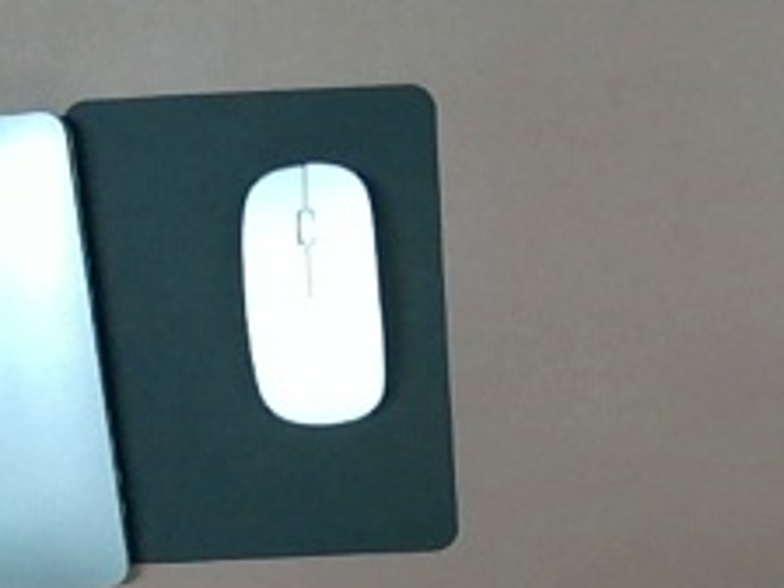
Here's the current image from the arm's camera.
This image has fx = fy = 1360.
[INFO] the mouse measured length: 11.5 centimetres
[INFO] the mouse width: 6.0 centimetres
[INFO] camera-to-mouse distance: 59.3 centimetres
